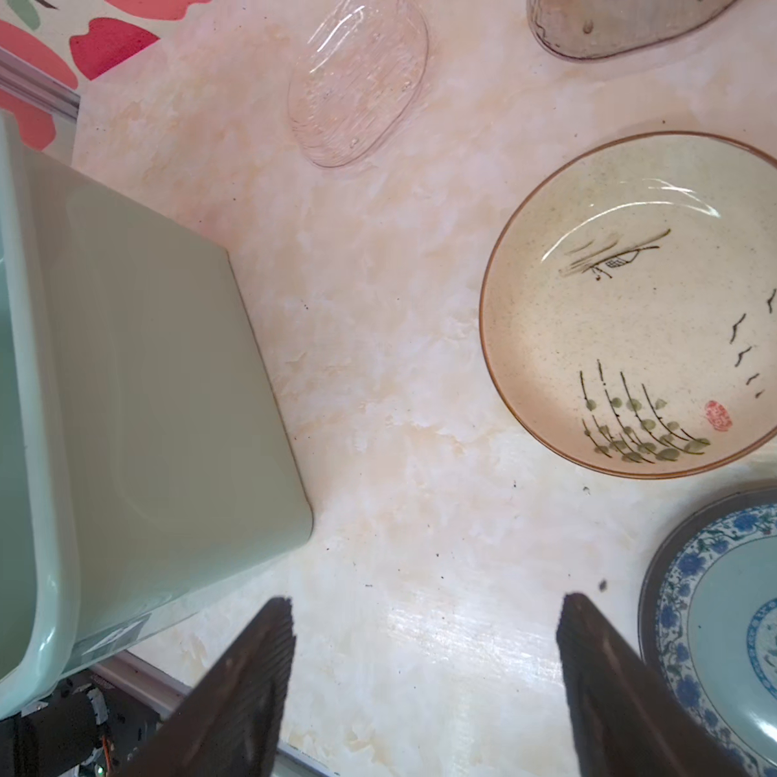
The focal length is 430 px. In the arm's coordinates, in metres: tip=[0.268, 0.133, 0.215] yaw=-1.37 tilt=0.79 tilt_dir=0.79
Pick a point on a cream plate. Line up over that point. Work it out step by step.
Cream plate: at (664, 303)
Spot straight below the gripper: (578, 507)
Offset right in the image: about 0.057 m
Offset up in the image: about 0.113 m
Image right, in the arm's axes = (cos(yaw), sin(yaw)) = (cos(-1.37), sin(-1.37)) = (0.199, -0.980)
Image up, in the arm's axes = (-sin(yaw), cos(yaw)) = (0.980, 0.199)
Move = offset right * image right + offset up * image up = 0.057 * (0.199, -0.980) + 0.113 * (0.980, 0.199) = (0.122, -0.033) m
New position = tip + move = (0.268, 0.133) + (0.122, -0.033) = (0.390, 0.100) m
Distance to move = sqrt(0.122^2 + (-0.033)^2) = 0.126 m
Already lined up (within 0.02 m)? 0.126 >= 0.02, so no
